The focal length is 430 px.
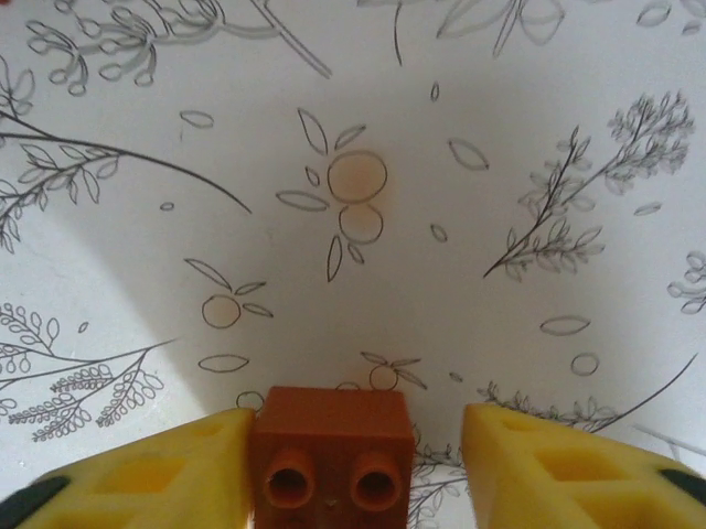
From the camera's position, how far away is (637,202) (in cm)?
9.4

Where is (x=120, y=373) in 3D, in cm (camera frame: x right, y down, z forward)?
(-5.4, 2.5, 9.8)

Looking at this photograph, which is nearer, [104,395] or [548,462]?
[548,462]

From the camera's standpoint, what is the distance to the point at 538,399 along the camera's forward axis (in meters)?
0.102

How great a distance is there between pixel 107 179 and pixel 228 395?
2.15 inches

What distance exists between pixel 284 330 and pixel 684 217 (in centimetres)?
9.3

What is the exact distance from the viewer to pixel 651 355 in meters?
0.101

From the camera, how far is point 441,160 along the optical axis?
0.302 ft

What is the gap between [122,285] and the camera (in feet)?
0.312

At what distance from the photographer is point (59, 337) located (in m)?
0.097

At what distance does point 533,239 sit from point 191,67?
8.1cm

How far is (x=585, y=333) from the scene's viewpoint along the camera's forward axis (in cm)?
9.9

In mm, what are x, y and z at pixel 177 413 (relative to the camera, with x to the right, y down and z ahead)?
(-42, 35, 100)

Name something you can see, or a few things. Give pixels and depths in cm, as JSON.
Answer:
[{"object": "orange-brown brick", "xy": [331, 446], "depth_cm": 8.1}]

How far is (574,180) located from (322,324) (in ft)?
0.209

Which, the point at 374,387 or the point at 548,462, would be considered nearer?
the point at 548,462

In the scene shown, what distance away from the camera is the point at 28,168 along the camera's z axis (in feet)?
0.296
